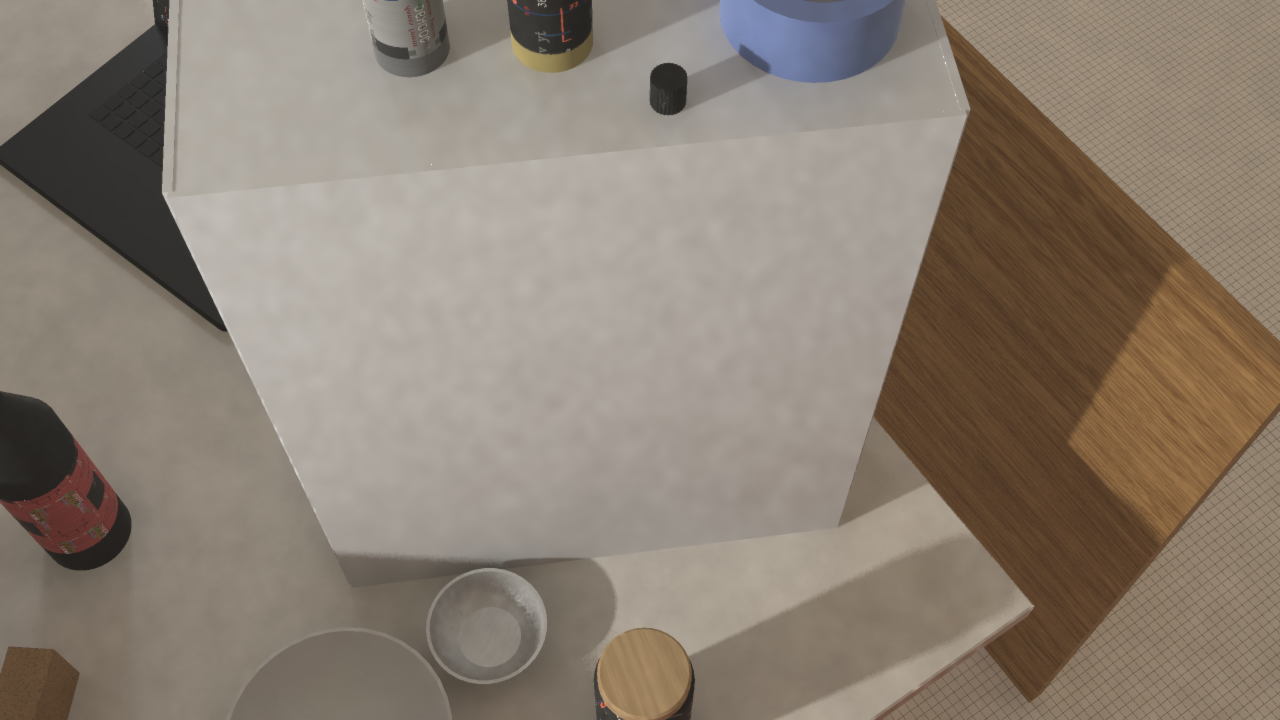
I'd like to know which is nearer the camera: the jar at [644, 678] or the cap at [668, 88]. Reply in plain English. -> Depth-wise, of the jar at [644, 678] and the cap at [668, 88], the nearer is the cap.
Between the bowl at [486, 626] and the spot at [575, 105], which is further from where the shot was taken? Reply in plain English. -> In this photo, of the spot at [575, 105] and the bowl at [486, 626], the more distant one is the bowl at [486, 626].
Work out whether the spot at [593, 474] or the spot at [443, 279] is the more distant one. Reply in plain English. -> Ranking the spot at [593, 474] and the spot at [443, 279] by depth, the farther comes out as the spot at [593, 474].
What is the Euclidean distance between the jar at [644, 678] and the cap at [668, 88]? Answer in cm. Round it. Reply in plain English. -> Measured in 3D, the distance from the jar at [644, 678] to the cap at [668, 88] is 48 cm.
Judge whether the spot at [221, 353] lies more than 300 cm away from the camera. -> No
